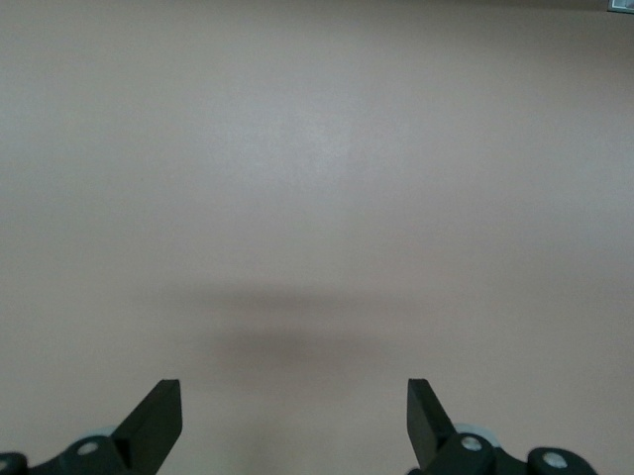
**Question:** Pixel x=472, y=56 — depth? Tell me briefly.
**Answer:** 21.9 inches from the camera.

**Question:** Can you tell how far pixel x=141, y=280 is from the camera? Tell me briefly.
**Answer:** Estimated at 23.1 inches.

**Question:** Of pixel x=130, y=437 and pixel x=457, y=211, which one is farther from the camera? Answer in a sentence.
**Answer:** Pixel x=457, y=211 sits farther back.

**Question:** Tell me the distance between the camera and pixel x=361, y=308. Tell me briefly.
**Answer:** Roughly 23.6 inches from the viewpoint.

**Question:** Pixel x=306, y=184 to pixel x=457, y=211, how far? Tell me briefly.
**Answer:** Roughly 9.1 inches in a straight line.

